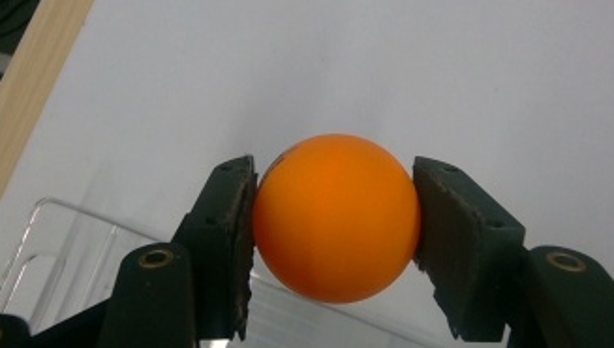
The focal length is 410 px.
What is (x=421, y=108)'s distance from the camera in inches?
11.52

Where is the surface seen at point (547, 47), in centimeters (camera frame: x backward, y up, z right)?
(-28.2, 8.7, 16.7)

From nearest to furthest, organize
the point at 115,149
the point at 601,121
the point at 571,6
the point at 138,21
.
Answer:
1. the point at 601,121
2. the point at 571,6
3. the point at 115,149
4. the point at 138,21

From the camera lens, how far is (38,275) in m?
0.331

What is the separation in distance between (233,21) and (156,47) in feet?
0.246

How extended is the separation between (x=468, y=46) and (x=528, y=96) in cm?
5.5

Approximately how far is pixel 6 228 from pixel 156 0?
0.801 ft

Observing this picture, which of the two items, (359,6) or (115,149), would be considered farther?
(115,149)

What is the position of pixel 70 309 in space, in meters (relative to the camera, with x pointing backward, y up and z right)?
(-0.315, -0.106, -0.185)

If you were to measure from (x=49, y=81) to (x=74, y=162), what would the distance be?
10.8 centimetres

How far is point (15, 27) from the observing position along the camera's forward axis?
1.395 metres

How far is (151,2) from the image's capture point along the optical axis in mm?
374

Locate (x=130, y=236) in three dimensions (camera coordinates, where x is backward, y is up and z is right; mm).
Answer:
(-319, -49, -139)

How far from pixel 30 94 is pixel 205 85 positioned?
203 mm

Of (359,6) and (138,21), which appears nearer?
(359,6)

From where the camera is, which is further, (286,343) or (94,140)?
(94,140)

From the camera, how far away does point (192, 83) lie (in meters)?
0.342

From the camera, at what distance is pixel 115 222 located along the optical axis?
1.070ft

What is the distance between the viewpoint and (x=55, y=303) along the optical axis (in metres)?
0.320

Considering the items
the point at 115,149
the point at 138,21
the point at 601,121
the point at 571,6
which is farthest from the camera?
the point at 138,21

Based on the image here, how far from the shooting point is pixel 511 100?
279 millimetres

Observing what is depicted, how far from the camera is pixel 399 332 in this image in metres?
0.259

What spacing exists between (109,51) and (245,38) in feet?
0.442
